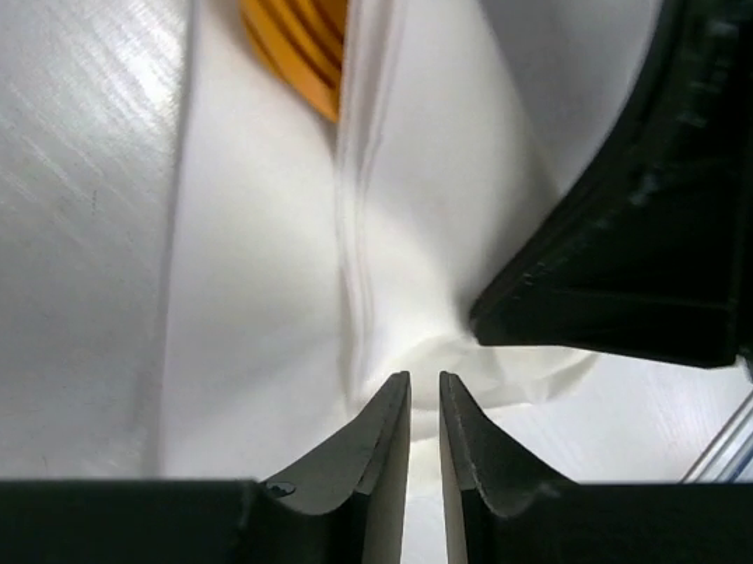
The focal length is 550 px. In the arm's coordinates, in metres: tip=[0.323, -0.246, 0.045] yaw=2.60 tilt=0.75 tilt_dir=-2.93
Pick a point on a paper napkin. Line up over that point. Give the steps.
Paper napkin: at (440, 172)
Where the gripper would land: (350, 335)
Gap right in the picture: about 0.035 m
Gap up in the picture: about 0.048 m
Picture right, in the arm's axes = (cos(yaw), sin(yaw)) = (cos(2.60), sin(2.60)) = (-0.857, 0.516)
Picture up, in the arm's axes = (-sin(yaw), cos(yaw)) = (-0.516, -0.857)
Move = gap right * picture right + gap up * picture up = 0.035 * (-0.857, 0.516) + 0.048 * (-0.516, -0.857) = (-0.055, -0.023) m
Target = tip + move = (0.323, -0.246) + (-0.055, -0.023) = (0.268, -0.269) m
Length of the move = sqrt((-0.055)^2 + (-0.023)^2) = 0.060 m
Lined up before moving (within 0.02 m)? 0.060 >= 0.02, so no
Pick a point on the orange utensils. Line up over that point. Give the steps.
Orange utensils: at (297, 34)
Where the gripper would land: (350, 335)
Gap right in the picture: about -0.012 m
Gap up in the picture: about 0.085 m
Picture right, in the arm's axes = (cos(yaw), sin(yaw)) = (cos(2.60), sin(2.60)) = (-0.857, 0.516)
Picture up, in the arm's axes = (-sin(yaw), cos(yaw)) = (-0.516, -0.857)
Move = gap right * picture right + gap up * picture up = -0.012 * (-0.857, 0.516) + 0.085 * (-0.516, -0.857) = (-0.034, -0.079) m
Target = tip + move = (0.323, -0.246) + (-0.034, -0.079) = (0.289, -0.325) m
Length of the move = sqrt((-0.034)^2 + (-0.079)^2) = 0.086 m
Lined up before moving (within 0.02 m)? 0.086 >= 0.02, so no
